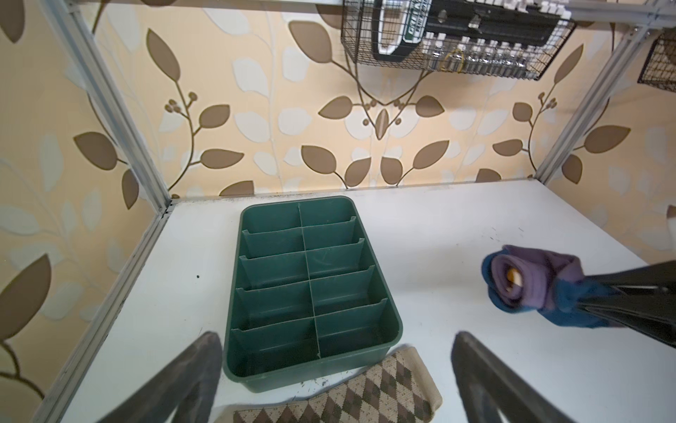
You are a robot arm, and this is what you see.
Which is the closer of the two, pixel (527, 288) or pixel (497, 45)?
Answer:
Pixel (527, 288).
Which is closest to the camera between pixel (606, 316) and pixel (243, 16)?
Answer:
Pixel (606, 316).
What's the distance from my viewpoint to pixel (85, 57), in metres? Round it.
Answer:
0.43 m.
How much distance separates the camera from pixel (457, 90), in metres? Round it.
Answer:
0.60 m.
